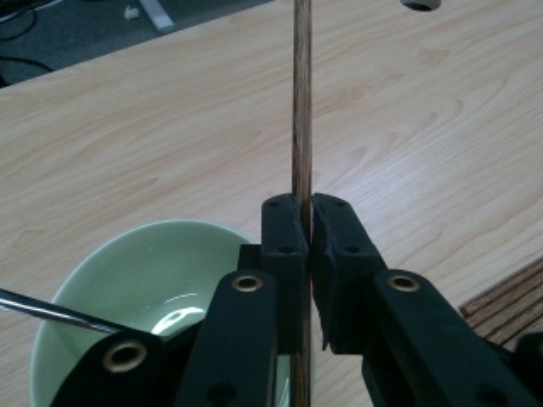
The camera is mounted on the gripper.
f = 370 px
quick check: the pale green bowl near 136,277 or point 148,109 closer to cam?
The nearer one is the pale green bowl near 136,277.
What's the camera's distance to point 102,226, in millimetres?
Looks like 274 millimetres.
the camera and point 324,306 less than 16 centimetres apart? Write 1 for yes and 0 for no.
1
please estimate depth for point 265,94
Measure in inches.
Maybe 13.9 inches.
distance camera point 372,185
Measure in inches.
Looks like 11.7 inches.
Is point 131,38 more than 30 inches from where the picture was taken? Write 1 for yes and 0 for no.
1
